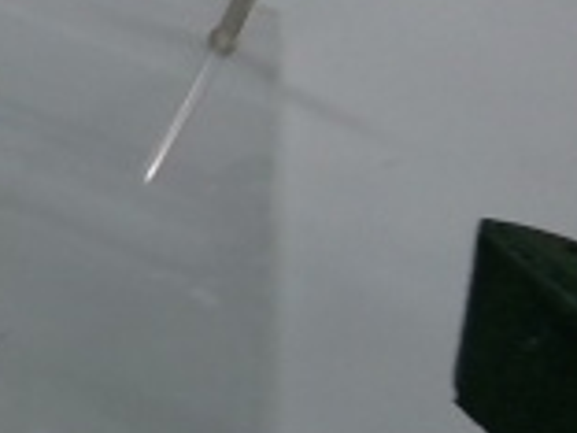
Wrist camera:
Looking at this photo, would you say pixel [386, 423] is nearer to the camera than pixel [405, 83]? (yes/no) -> yes
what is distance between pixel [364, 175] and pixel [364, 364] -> 5.5 cm
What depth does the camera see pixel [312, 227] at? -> 20.2 cm
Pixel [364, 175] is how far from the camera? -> 22.0 cm
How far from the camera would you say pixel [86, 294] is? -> 16.4 cm
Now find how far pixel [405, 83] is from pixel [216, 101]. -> 6.6 cm
